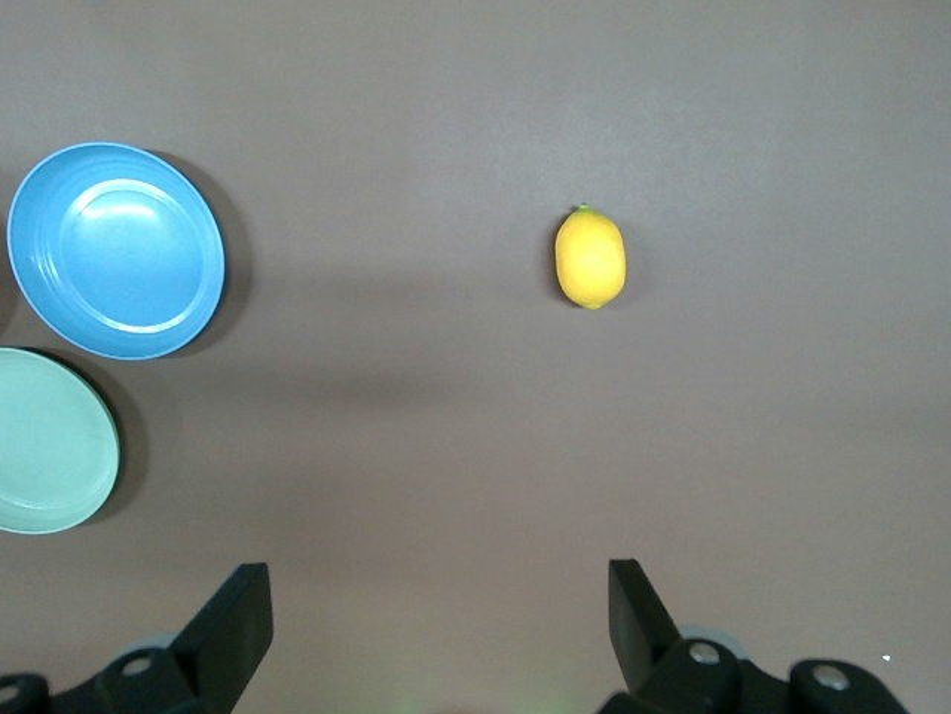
1. What's bigger in reality, the blue plate near x=113, y=241 or the lemon near x=589, y=244?
a) the lemon
b) the blue plate
b)
2. Someone wants to drag the blue plate near x=113, y=241 to the lemon near x=589, y=244. Do they drag it right or left in the picture?
a) left
b) right
b)
